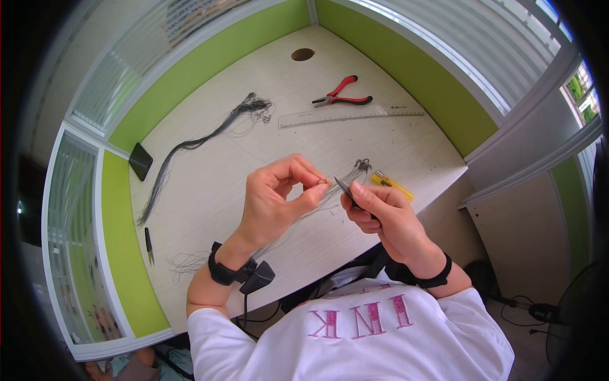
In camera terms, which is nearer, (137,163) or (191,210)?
(191,210)

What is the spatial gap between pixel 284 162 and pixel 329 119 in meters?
0.212

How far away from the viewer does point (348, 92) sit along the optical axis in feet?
1.227

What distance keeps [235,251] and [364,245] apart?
20.5 cm

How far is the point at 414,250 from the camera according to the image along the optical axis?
0.628 ft

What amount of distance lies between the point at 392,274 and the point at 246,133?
1.269 ft

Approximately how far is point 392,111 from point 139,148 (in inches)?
29.57

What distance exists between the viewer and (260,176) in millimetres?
190

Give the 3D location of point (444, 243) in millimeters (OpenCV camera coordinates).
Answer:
(830, 358, 994)

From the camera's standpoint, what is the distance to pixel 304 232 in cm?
32.3

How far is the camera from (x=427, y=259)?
0.651 ft

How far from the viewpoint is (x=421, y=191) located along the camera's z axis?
30.9cm

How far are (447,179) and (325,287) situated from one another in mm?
353

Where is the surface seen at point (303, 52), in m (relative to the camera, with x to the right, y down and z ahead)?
(-0.026, -0.373, 0.444)

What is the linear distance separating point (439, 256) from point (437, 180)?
16.4 centimetres

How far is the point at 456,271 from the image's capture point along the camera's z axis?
0.784 feet

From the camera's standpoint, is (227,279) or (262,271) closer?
(227,279)

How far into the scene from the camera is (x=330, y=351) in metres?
0.155

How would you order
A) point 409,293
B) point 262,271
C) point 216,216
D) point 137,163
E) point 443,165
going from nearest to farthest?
point 409,293
point 262,271
point 443,165
point 216,216
point 137,163

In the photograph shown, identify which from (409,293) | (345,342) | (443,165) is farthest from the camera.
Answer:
(443,165)

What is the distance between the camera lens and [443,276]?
0.214 meters

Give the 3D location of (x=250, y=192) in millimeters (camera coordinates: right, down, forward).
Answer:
(-64, 5, 192)

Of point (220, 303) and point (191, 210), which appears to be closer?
point (220, 303)
